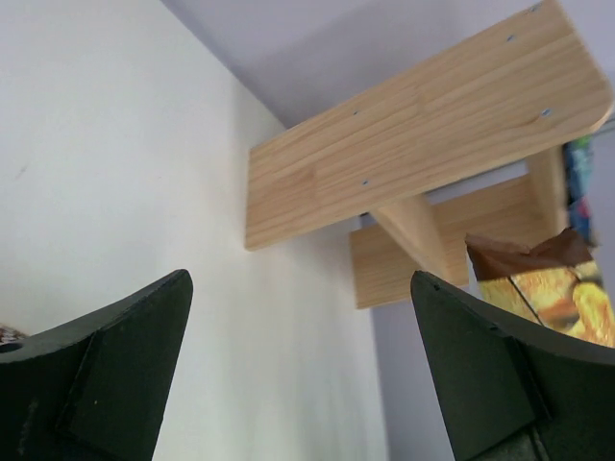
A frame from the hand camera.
<question>Along the camera's viewing axis, how much farther is the surface at (x=329, y=364) than the surface at (x=185, y=206)?</question>
<answer>19.3 cm</answer>
<question>Along the camera's viewing axis, how much farther is the surface at (x=65, y=89) than the surface at (x=155, y=305)?</question>
<answer>27.8 cm</answer>
<question>Along the camera's viewing axis, how much farther is the surface at (x=376, y=433) than the surface at (x=154, y=237)?</question>
<answer>32.8 cm</answer>
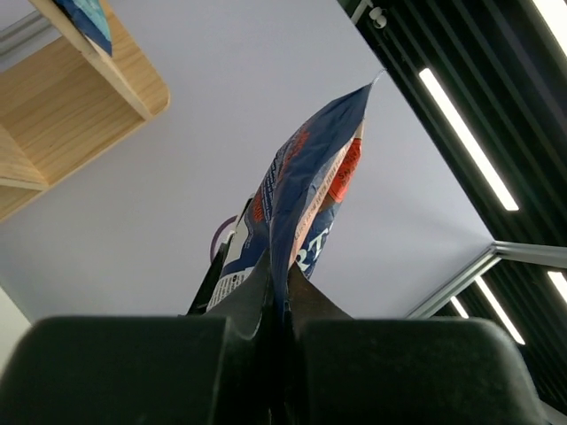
<question>Along the camera's viewing axis, how much farther is the surface at (x=532, y=336) than the surface at (x=536, y=192)?</question>
<answer>70.2 cm</answer>
<question>Along the camera's viewing axis, how much farther is the surface at (x=399, y=166) than the surface at (x=87, y=130)?</question>
<answer>24.8 cm</answer>
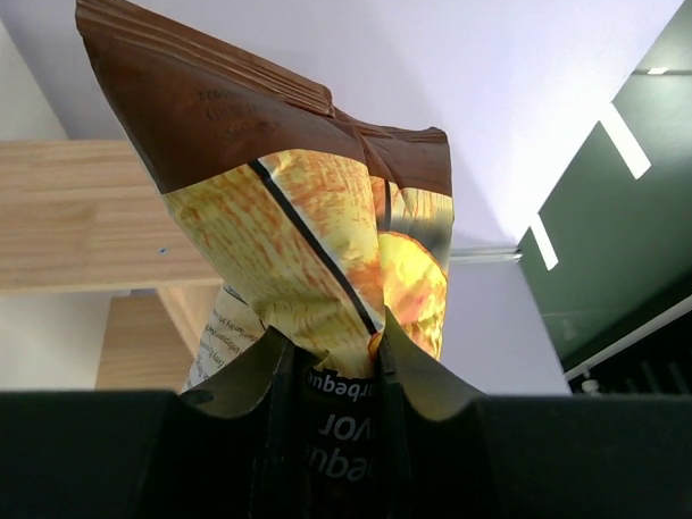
<question>Along the camera's viewing axis, how much farther is the surface at (x=605, y=382) than the surface at (x=466, y=190)?</question>
<answer>128.2 cm</answer>
